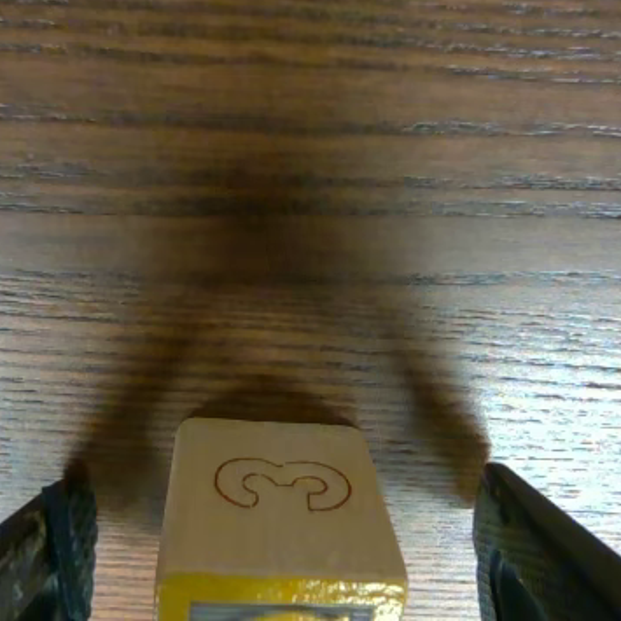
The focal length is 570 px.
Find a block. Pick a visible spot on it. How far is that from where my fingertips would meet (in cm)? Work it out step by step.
Where the fingertips would meet: pixel (259, 508), depth ≈ 9.5 cm
Block: pixel (277, 544), depth ≈ 6.8 cm
Ahead = object depth − fingertip depth = 6.8 − 9.5 = -2.7 cm
Right of the fingertips ≈ 0.2 cm
Down from the fingertips ≈ -0.5 cm
Total distance = √(ahead² + right² + down²) = √((-2.7)² + 0.2² + (-0.5)²) = 2.8 cm
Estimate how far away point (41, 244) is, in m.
0.078
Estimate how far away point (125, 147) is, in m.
0.074
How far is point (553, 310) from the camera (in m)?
0.085
